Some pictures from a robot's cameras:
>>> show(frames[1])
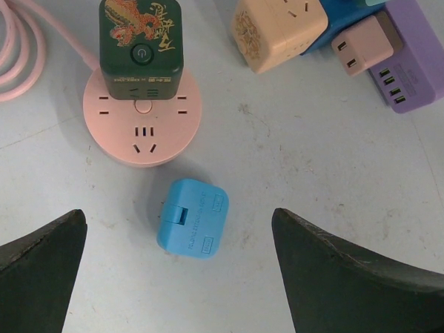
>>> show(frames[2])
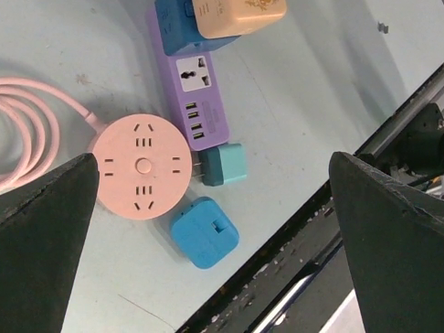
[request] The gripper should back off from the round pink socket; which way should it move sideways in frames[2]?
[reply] right
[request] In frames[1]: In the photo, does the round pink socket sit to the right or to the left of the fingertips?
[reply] left
